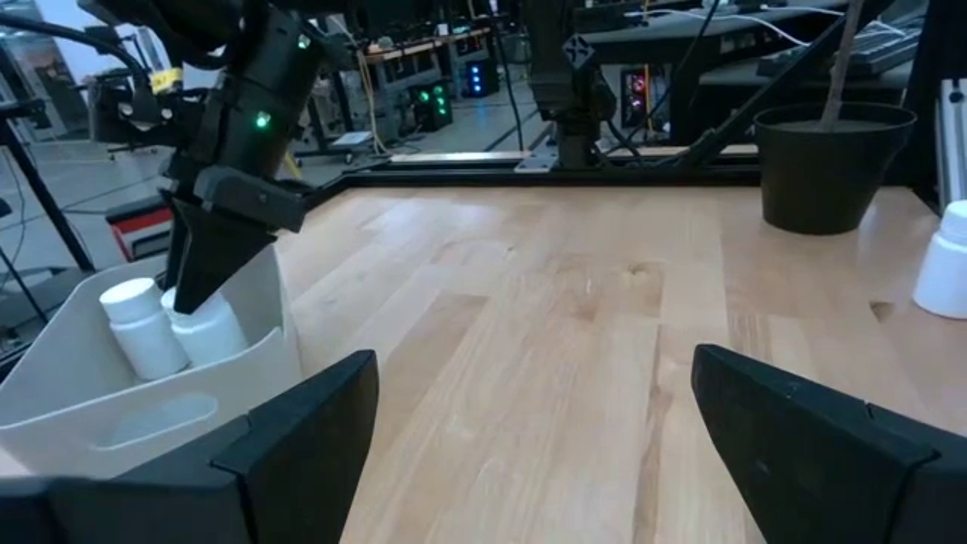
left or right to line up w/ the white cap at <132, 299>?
Left
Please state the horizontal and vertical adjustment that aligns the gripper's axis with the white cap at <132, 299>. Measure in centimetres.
Left 26.7 centimetres / down 7.8 centimetres
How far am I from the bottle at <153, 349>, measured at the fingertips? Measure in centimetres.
36.7 centimetres
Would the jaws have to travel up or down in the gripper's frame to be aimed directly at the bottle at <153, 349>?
Down
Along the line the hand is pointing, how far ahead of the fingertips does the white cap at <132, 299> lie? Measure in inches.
8.9 inches
